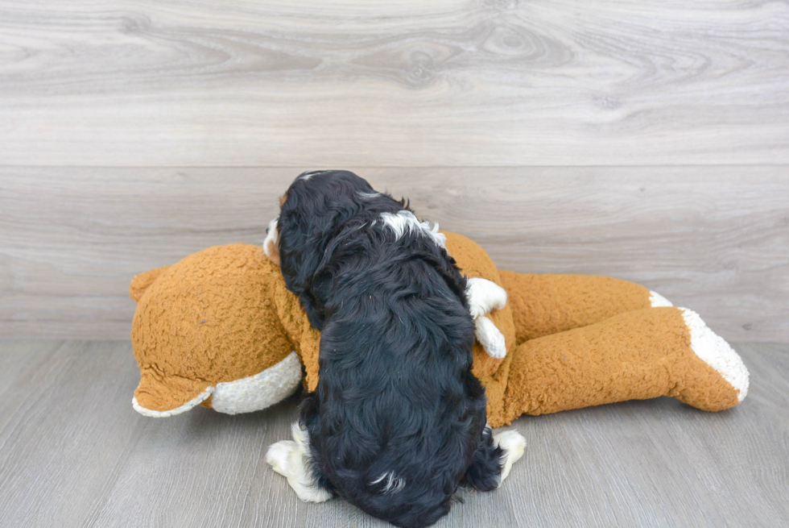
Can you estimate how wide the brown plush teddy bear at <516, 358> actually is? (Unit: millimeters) 186
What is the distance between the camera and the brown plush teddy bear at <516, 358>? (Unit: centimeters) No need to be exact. 69
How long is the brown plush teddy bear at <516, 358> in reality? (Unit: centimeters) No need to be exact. 58
